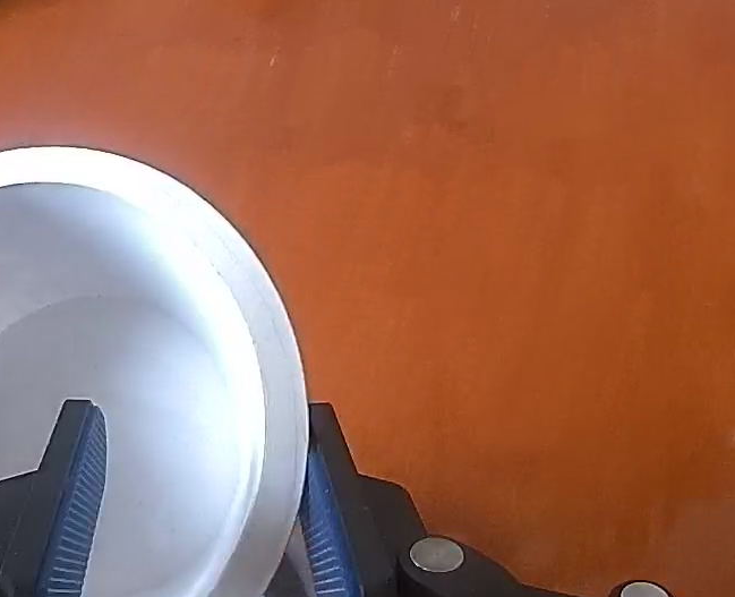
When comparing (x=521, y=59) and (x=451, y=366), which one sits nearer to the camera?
(x=451, y=366)

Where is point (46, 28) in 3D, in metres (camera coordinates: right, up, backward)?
(-0.182, 0.158, -0.355)

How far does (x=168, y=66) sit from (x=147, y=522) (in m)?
0.268

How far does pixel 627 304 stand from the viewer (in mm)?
291

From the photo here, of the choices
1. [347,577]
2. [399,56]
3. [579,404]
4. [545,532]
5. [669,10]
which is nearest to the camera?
[347,577]

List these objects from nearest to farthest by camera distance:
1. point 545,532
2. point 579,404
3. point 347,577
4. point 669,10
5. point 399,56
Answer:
point 347,577
point 545,532
point 579,404
point 399,56
point 669,10

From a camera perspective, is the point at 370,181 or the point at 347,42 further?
the point at 347,42

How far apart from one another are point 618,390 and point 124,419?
0.660ft

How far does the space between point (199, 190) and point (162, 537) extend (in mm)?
196

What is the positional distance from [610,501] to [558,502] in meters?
0.022

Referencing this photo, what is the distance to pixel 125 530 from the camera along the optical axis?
14.2 centimetres

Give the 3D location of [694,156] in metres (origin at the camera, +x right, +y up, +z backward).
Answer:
(0.172, 0.067, -0.329)

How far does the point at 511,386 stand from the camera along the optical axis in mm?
272

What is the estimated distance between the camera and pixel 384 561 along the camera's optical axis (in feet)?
0.278

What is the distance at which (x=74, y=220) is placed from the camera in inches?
5.12

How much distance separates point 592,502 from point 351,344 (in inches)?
4.52

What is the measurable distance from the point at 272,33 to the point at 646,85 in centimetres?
20.6

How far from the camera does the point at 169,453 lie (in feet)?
0.481

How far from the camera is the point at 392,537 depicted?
9.1 cm

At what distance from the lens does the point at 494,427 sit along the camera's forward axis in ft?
0.869

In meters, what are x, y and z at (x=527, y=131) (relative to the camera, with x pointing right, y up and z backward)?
(0.080, 0.078, -0.329)

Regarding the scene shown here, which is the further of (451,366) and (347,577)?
(451,366)

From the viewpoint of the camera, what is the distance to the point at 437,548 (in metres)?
0.086
